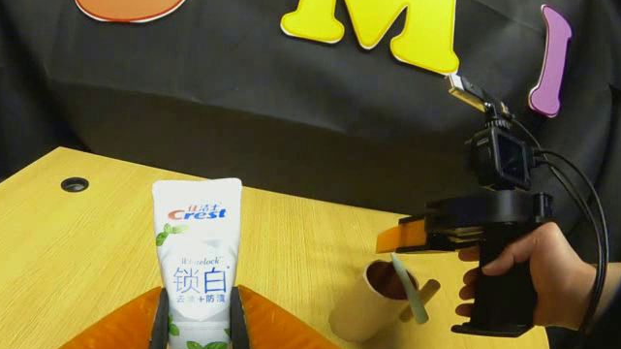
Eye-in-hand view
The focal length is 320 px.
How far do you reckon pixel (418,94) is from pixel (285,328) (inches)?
Somewhere around 22 inches.
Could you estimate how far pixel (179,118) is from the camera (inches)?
Around 20 inches.
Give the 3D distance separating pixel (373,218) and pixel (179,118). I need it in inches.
About 17 inches.
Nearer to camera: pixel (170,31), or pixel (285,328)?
Pixel (285,328) is the nearer one.
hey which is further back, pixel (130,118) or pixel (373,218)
Pixel (373,218), it's more distant.
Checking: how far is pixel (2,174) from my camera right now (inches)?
Roughly 19 inches.
